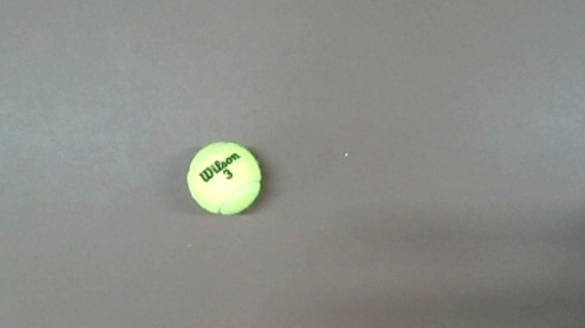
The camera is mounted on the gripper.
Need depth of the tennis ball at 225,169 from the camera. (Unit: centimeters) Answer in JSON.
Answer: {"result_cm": 53.3}
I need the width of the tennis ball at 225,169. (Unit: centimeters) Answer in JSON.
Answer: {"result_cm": 6.7}
